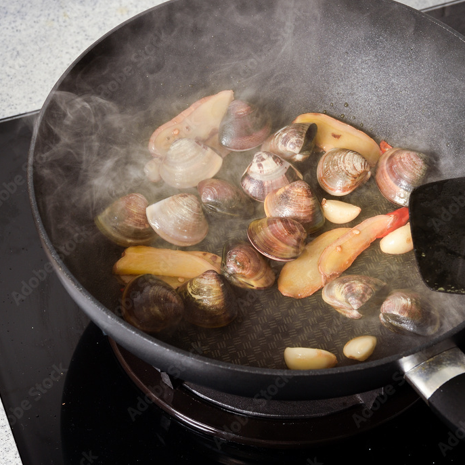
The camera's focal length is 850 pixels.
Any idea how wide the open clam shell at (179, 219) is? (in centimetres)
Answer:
Close to 4.3 centimetres.
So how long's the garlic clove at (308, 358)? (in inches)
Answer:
About 1.3 inches.
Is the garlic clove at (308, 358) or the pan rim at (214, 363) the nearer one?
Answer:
The pan rim, I think.
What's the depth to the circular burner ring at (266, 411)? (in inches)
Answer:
Around 19.8 inches.
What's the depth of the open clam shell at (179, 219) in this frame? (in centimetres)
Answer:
About 55.9 centimetres from the camera.
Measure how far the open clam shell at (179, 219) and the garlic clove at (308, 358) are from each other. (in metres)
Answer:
Just about 0.129 metres.
